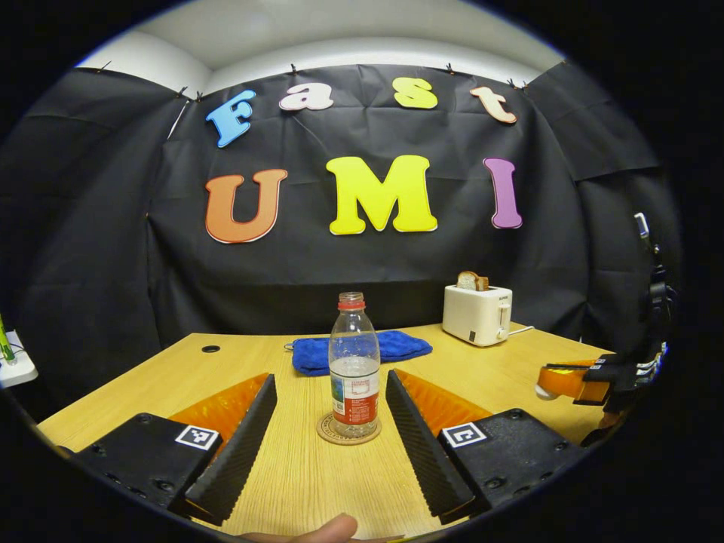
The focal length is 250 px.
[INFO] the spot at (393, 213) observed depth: 69.7 cm
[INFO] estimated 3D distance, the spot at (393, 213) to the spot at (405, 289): 26.1 cm
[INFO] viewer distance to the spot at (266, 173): 68.1 cm
